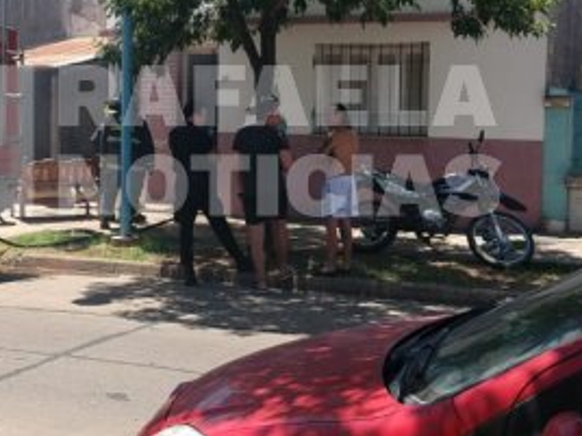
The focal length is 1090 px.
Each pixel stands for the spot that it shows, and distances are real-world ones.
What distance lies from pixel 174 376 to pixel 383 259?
521 centimetres

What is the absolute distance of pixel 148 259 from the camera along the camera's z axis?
11.6 metres

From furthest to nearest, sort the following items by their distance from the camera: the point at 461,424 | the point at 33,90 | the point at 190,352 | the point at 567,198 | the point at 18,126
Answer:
the point at 33,90, the point at 567,198, the point at 18,126, the point at 190,352, the point at 461,424

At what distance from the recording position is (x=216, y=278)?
444 inches

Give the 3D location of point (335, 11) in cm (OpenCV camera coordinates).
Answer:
(46, -215, 1137)

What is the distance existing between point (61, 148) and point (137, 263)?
25.8 feet

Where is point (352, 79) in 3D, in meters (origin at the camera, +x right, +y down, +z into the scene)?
(0.83, -1.89, 14.89)

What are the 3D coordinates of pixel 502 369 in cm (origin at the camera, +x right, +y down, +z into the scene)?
(54, 39, 297)

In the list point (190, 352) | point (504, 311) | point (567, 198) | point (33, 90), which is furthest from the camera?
point (33, 90)

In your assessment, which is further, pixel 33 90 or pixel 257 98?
pixel 33 90

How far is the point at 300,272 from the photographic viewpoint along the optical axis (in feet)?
37.0

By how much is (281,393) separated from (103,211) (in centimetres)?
1080

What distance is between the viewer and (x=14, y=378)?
22.7ft

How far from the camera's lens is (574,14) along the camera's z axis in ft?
54.9

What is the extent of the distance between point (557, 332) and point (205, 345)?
17.2ft

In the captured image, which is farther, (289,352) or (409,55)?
(409,55)

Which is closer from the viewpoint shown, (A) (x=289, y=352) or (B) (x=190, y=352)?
(A) (x=289, y=352)

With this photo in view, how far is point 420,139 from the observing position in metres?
14.5

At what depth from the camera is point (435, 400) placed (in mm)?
2987

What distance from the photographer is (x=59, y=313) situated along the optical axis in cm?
919

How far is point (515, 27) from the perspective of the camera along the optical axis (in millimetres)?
12221

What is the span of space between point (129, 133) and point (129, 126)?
3.0 inches

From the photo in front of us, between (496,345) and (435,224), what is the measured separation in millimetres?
8936
